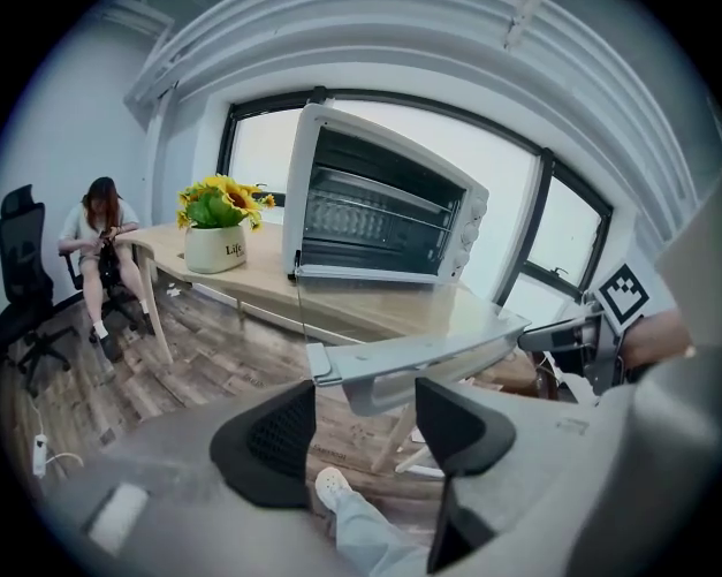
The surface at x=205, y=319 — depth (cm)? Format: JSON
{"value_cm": 101.8}
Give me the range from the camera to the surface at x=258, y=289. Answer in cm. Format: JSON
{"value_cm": 24.6}
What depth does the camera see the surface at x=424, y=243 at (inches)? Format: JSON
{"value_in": 14.4}
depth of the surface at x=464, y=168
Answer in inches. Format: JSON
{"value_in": 35.8}
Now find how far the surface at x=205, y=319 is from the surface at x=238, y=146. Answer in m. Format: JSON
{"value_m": 1.507}
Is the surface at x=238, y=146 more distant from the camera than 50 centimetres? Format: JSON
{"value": true}
